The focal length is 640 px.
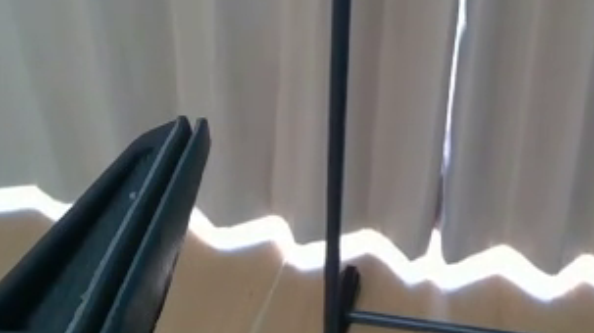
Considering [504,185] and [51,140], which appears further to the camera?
[51,140]

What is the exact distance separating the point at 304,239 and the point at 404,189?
0.216m

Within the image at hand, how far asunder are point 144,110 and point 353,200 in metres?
0.417

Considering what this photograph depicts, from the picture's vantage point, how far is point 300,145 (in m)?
1.129

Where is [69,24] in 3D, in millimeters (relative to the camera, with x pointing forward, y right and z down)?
(1170, -387, -246)

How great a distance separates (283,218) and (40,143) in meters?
0.492

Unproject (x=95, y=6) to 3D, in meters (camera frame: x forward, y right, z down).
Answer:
(1.126, -0.332, -0.268)

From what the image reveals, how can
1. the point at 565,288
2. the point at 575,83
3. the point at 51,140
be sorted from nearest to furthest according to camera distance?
the point at 575,83
the point at 565,288
the point at 51,140

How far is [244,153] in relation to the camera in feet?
3.940

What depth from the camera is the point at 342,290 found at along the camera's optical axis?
1.120m

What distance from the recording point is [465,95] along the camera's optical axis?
3.295ft

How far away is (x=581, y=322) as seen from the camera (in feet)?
3.432

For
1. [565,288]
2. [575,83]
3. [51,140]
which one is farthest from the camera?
[51,140]

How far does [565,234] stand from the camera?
42.20 inches

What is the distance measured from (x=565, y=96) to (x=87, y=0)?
0.796m

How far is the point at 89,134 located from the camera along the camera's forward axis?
1283 millimetres

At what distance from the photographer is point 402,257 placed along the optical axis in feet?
3.933

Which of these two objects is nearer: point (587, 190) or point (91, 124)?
point (587, 190)

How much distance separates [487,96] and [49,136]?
0.828 metres

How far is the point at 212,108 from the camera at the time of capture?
45.50 inches

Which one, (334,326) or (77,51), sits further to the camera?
(77,51)

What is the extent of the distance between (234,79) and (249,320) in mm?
407

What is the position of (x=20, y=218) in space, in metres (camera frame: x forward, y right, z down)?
(1.379, -0.548, 0.103)
